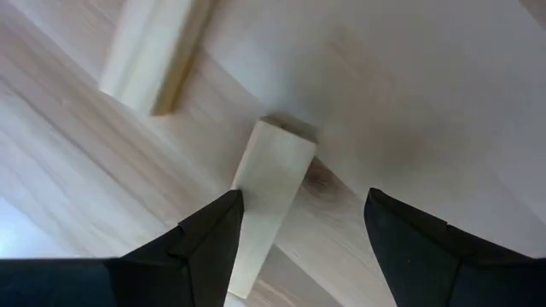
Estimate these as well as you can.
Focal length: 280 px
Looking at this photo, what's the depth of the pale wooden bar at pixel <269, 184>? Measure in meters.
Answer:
approximately 0.11 meters
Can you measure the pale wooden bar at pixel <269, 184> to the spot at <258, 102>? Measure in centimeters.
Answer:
approximately 3 centimeters
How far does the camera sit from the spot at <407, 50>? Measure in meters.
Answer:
approximately 0.10 meters
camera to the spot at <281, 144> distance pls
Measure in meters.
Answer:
approximately 0.11 meters
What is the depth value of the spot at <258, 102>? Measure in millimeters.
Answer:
approximately 112 millimeters
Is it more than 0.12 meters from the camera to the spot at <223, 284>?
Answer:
no
